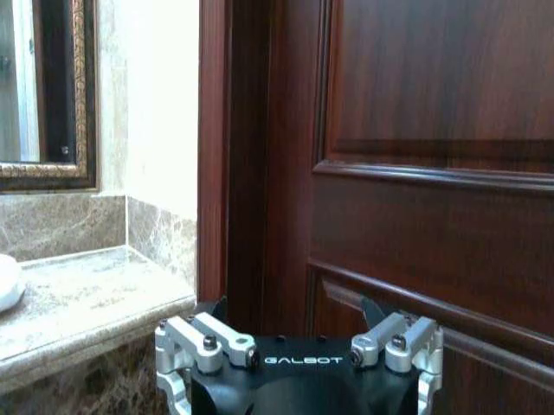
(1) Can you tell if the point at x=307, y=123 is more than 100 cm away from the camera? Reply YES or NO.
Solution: NO
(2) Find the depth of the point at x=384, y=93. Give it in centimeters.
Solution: 41.7 cm
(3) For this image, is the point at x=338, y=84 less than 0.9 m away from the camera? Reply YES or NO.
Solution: YES
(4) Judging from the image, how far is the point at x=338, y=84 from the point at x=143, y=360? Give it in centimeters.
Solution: 50.7 cm
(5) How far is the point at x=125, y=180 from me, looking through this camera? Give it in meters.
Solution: 0.802 m
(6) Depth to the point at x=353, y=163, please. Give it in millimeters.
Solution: 458 mm
